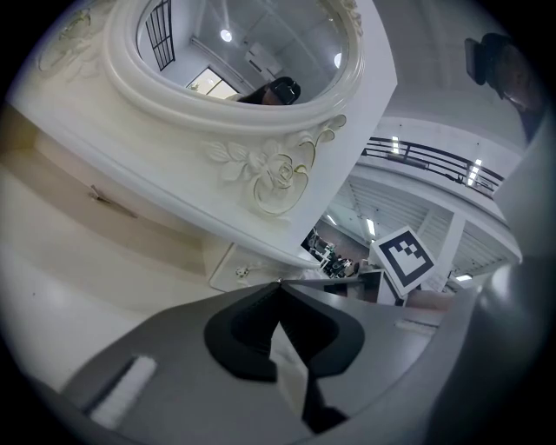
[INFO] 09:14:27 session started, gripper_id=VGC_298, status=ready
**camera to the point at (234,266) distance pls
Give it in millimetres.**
147

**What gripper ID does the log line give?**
The gripper ID in the log line is VGC_298.

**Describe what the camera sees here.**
A wide, round-edged view shows a dark gripper at the bottom, close to a piece of white furniture with carved flower decoration and a mirror. The mirror reflects lights and part of a person wearing something dark on their head. Behind it is a bright indoor space with ceiling lights and a railing.

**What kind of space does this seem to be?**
It looks like a large indoor space with bright ceiling lights and a railing along an upper level.

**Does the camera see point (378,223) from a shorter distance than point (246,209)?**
no

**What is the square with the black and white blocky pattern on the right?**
A printed fiducial tag

